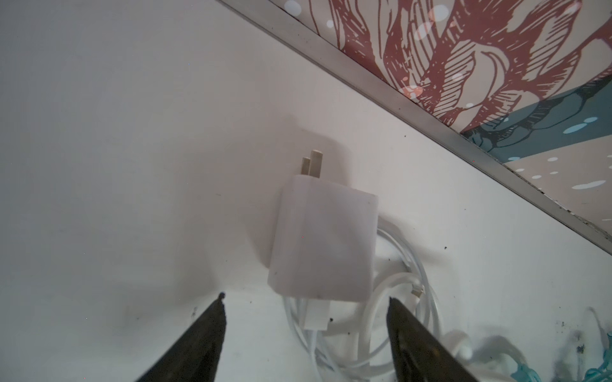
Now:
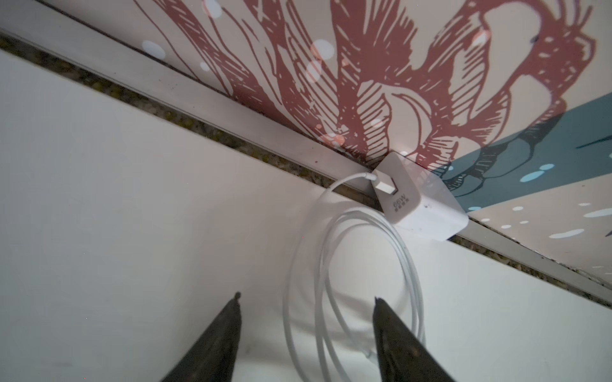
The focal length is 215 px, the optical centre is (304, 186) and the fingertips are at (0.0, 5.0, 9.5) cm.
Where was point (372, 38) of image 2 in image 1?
[484, 5]
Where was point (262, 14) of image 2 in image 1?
out of view
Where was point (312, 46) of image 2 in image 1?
[431, 10]
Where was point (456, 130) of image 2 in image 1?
[524, 84]
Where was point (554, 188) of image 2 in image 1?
[591, 140]
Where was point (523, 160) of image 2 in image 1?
[572, 113]
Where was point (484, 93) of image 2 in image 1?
[559, 53]
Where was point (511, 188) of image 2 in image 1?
[552, 139]
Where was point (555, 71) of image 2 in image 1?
out of view
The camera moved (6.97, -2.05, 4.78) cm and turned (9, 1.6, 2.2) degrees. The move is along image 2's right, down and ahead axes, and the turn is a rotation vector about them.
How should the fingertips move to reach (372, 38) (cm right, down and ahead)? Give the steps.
Match in image 1: (484, 5)
Lens distortion: small
Without the rotation = (484, 5) rotated by (-9, -1.6, -2.2) degrees = (450, 54)
Parallax in x = 450 − 372 = 78 px
Pixels from centre = 450 − 304 = 146 px
Depth = (focal length × move right − pixels from centre × move ahead) ÷ parallax = (215 × 6.97 − 146 × 4.78) ÷ 78 = (1498.55 − 697.88) ÷ 78 = 800.67 ÷ 78 = 10.3 cm
Right of the camera ≈ 3.3 cm
Down from the camera ≈ -6.7 cm
Offset = (right, down, depth) − fingertips = (3.3, -6.7, 10.3) − (0.0, 5.0, 9.5) = (3.3, -11.7, 0.8) cm
Between the fingers? no
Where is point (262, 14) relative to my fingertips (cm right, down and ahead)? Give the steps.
Match in image 1: out of view, so can't triangulate
Estimated depth ≈ 9.8 cm
Right of the camera ≈ -1.9 cm
Down from the camera ≈ -7.4 cm
Offset = (right, down, depth) − fingertips = (-1.9, -7.4, 9.8) − (0.0, 5.0, 9.5) = (-1.9, -12.4, 0.3) cm
Between the fingers? no
